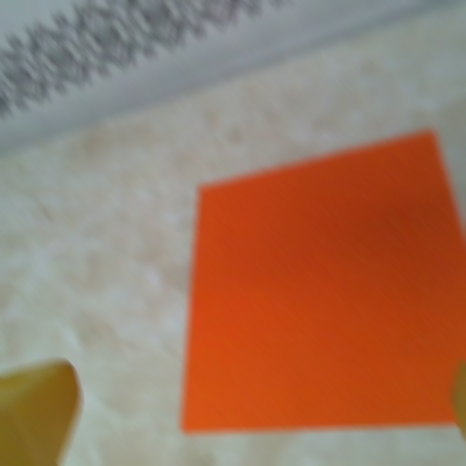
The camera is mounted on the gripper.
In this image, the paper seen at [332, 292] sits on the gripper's right.
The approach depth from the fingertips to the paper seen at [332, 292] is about 14.4 centimetres.
